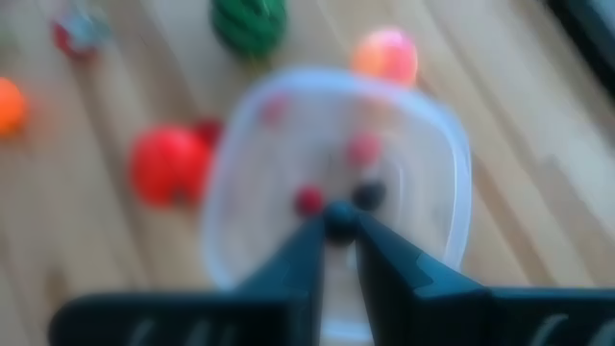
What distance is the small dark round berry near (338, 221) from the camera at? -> The estimated depth of the small dark round berry near (338, 221) from the camera is 0.108 m.
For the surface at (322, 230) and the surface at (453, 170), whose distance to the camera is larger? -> Ranking the surface at (322, 230) and the surface at (453, 170) by depth, the farther comes out as the surface at (453, 170).
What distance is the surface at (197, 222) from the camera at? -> Seen from the camera, the surface at (197, 222) lies at a depth of 0.249 m.
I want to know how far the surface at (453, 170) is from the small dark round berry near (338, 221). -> The surface at (453, 170) and the small dark round berry near (338, 221) are 0.188 m apart.
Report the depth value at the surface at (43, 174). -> The distance from the camera to the surface at (43, 174) is 0.254 m.
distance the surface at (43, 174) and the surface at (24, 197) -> As the crow flies, the surface at (43, 174) to the surface at (24, 197) is 0.023 m.
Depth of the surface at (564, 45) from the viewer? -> The camera is separated from the surface at (564, 45) by 0.284 m.
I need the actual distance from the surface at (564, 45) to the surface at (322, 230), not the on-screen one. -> From the surface at (564, 45) to the surface at (322, 230) it is 0.325 m.
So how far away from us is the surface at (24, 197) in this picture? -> Relative to the camera, the surface at (24, 197) sits at a depth of 0.251 m.
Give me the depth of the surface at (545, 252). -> The picture puts the surface at (545, 252) at a depth of 0.250 m.
